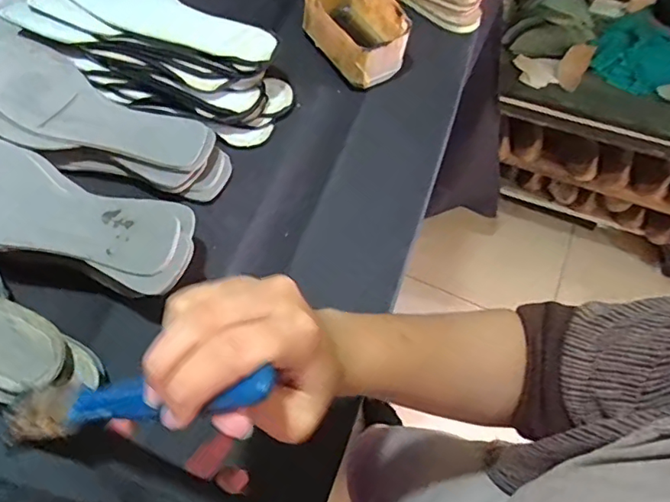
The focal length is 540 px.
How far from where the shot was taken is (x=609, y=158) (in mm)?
1146

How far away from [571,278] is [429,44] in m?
1.249

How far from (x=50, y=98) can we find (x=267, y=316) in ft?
1.361

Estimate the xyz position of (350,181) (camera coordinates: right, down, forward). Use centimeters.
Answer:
(1.2, -7.8, 60.8)

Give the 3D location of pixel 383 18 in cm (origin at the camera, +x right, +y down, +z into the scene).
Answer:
(5.0, -26.3, 60.9)

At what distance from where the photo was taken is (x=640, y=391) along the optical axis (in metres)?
0.321

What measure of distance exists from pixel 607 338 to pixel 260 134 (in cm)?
35.4

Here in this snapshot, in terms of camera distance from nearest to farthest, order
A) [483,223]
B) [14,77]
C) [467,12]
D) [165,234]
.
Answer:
[165,234] → [14,77] → [467,12] → [483,223]

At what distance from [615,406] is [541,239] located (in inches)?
54.40

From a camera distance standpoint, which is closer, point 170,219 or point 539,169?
point 170,219

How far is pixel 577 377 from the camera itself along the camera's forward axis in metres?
0.359

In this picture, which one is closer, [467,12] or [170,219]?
[170,219]

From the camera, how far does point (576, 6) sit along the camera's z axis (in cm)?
103.3

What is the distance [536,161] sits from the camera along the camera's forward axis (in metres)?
1.224

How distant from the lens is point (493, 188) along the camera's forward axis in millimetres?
1337

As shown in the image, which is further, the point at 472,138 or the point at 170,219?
the point at 472,138

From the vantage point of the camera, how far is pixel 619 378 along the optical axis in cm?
33.7

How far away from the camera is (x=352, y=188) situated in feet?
1.995

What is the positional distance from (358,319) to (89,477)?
0.171 m

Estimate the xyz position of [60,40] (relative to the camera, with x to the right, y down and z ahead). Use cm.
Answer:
(-29.6, -22.8, 51.9)

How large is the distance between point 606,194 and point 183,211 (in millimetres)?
1070

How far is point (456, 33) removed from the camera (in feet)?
2.179

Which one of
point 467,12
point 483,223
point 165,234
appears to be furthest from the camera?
point 483,223
